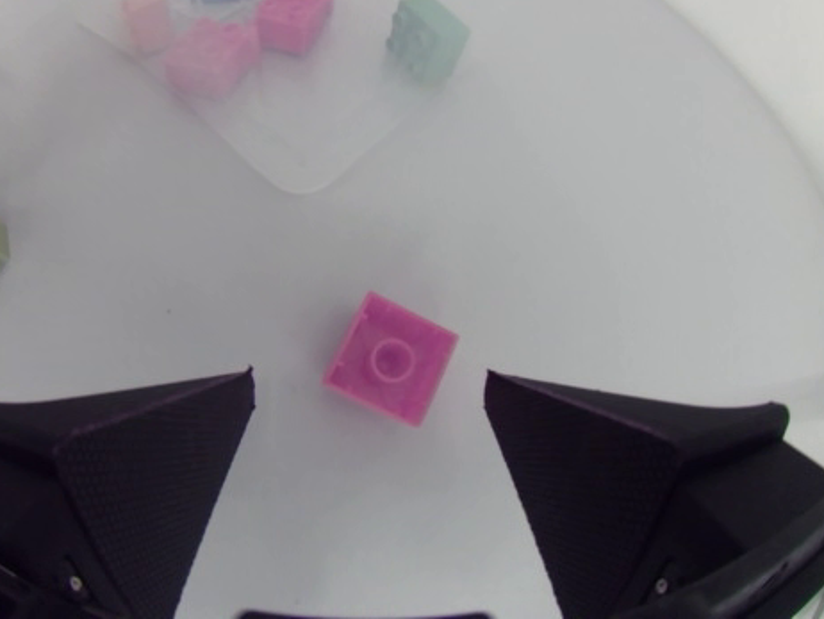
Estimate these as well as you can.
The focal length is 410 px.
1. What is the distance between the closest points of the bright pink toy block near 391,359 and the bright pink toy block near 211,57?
about 107 millimetres
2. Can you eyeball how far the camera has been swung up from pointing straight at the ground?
about 19°
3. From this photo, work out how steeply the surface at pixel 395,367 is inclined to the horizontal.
about 7°
